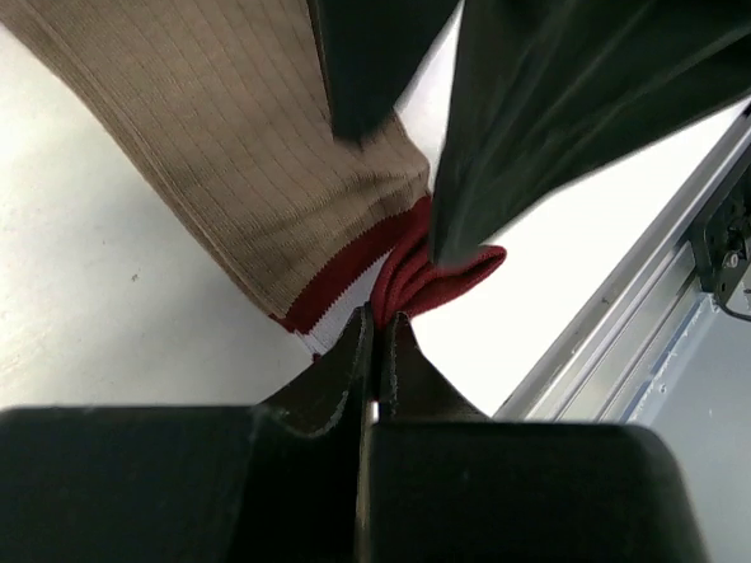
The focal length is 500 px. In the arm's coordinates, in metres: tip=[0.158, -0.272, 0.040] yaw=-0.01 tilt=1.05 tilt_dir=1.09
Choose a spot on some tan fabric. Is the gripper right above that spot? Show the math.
Tan fabric: at (187, 48)
Where the gripper would land: (345, 313)
Error right in the picture ≈ -0.051 m
Error up in the picture ≈ 0.076 m
Picture right, in the arm's axes = (cos(yaw), sin(yaw)) = (cos(-0.01), sin(-0.01)) = (1.000, -0.010)
Picture up, in the arm's axes = (-sin(yaw), cos(yaw)) = (0.010, 1.000)
Move = error right * picture right + error up * picture up = -0.051 * (1.000, -0.010) + 0.076 * (0.010, 1.000) = (-0.050, 0.077) m
New position = tip + move = (0.158, -0.272) + (-0.050, 0.077) = (0.108, -0.195) m
Length of the move = sqrt((-0.050)^2 + 0.077^2) = 0.092 m
Lined up (within 0.02 m)? 0.092 >= 0.02, so no
